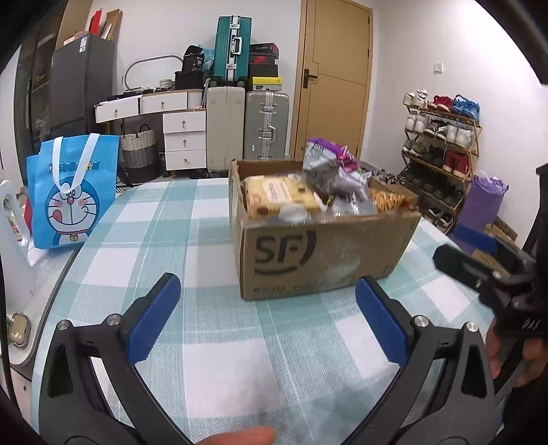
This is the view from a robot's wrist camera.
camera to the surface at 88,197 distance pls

46.9 centimeters

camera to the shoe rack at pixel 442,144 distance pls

186.2 centimeters

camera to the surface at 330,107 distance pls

297.1 centimeters

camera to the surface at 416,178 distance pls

234.9 centimeters

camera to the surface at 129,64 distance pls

188.9 centimeters

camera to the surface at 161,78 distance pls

213.3 centimeters

